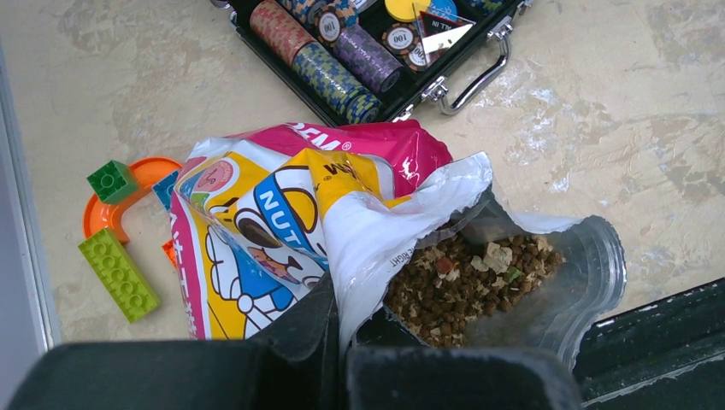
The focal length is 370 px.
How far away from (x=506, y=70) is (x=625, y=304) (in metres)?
0.274

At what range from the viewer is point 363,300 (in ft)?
0.301

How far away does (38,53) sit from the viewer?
1.405 feet

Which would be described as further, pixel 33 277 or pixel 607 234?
pixel 33 277

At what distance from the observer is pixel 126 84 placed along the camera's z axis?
1.371 ft

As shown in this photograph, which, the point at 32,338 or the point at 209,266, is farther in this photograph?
the point at 32,338

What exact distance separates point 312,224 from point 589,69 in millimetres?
411

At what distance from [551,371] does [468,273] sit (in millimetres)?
239

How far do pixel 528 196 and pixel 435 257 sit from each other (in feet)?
0.589

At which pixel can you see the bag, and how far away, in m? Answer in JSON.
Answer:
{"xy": [286, 205], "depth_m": 0.134}

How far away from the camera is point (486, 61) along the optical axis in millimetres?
406

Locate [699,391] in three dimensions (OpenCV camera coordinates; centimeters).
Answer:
(31.2, 17.3, 34.3)

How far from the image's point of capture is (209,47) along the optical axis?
1.381 feet

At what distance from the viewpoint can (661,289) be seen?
365 mm

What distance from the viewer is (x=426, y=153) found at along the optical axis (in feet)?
0.593

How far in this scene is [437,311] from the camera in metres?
0.248

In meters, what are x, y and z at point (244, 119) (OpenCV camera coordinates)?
(-0.137, -0.099, 0.406)

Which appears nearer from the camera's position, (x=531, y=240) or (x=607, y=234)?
(x=607, y=234)
